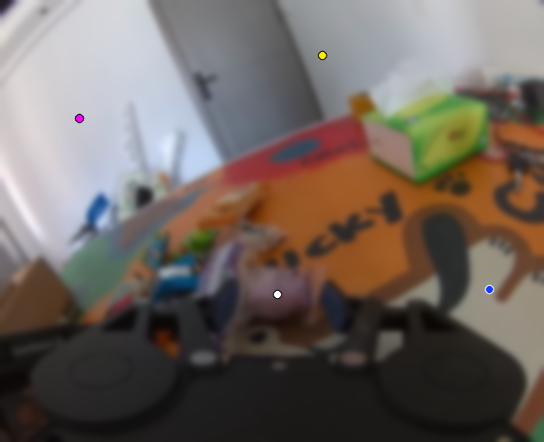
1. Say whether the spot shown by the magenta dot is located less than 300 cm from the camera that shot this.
yep
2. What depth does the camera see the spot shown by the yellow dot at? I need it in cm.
128.9 cm
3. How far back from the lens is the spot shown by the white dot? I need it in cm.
13.0 cm
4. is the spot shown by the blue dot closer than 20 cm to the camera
yep
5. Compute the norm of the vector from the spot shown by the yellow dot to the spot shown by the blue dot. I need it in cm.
159.0 cm
